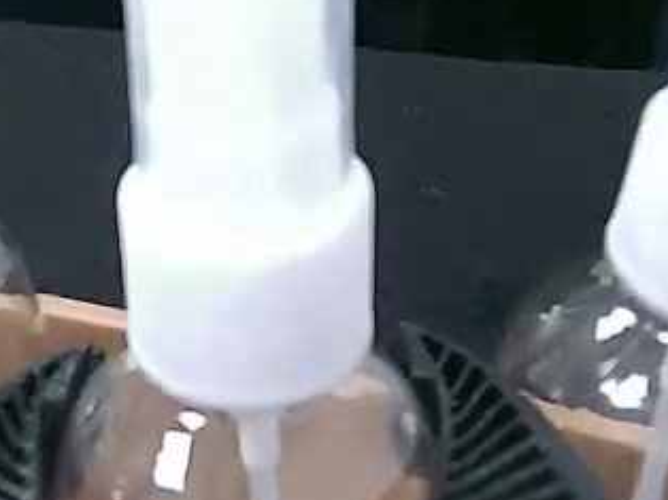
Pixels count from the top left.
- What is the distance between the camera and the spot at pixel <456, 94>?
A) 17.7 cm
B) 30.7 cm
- B
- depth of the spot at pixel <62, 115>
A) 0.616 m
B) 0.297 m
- B
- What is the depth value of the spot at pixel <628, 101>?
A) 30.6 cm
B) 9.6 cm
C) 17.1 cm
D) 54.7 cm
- A
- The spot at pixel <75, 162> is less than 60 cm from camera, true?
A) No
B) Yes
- B
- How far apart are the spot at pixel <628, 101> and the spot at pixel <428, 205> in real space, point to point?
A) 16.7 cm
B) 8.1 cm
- B
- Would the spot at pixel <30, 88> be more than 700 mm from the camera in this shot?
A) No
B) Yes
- A
